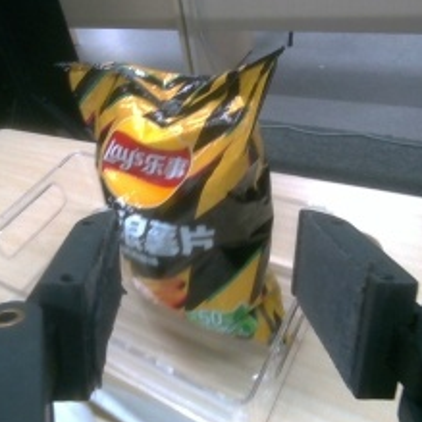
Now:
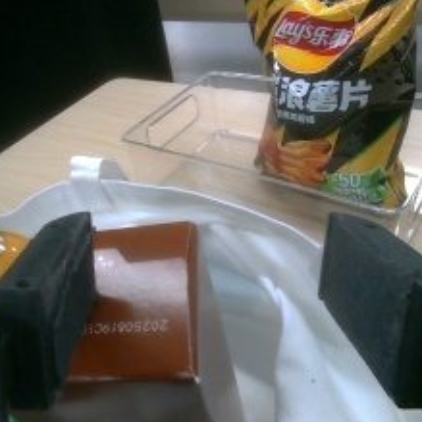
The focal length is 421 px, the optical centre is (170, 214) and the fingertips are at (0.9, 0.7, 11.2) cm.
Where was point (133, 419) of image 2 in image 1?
out of view
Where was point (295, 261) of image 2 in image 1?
out of view
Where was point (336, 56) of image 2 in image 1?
[173, 190]
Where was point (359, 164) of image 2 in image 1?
[218, 303]
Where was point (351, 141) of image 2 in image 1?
[206, 278]
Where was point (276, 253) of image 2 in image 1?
out of view
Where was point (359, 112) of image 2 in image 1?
[207, 253]
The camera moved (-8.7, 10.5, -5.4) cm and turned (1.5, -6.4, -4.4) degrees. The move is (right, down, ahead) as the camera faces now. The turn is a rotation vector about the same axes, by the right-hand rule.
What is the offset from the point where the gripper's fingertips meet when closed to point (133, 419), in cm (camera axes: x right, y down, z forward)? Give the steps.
In image 1: out of view, so can't triangulate
Estimated depth ≈ 10.3 cm
Right of the camera = (x - centre x) × depth / focal length = (133 - 170) × 10.3 / 421 = -0.9 cm
Down from the camera = (y - centre y) × depth / focal length = (419 - 214) × 10.3 / 421 = 5.0 cm
Offset = (right, down, depth) - fingertips = (-0.9, 5.0, 10.3) - (0.9, 0.7, 11.2) = (-1.8, 4.3, -0.9) cm
Would the fingertips close on that exact spot? no
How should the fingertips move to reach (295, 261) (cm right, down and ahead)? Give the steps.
In image 1: out of view, so can't triangulate
Estimated depth ≈ 23.0 cm
Right of the camera = (x - centre x) × depth / focal length = (295 - 170) × 23.0 / 421 = 6.8 cm
Down from the camera = (y - centre y) × depth / focal length = (261 - 214) × 23.0 / 421 = 2.6 cm
Offset = (right, down, depth) - fingertips = (6.8, 2.6, 23.0) - (0.9, 0.7, 11.2) = (5.9, 1.9, 11.8) cm
Would the fingertips close on that exact spot? no
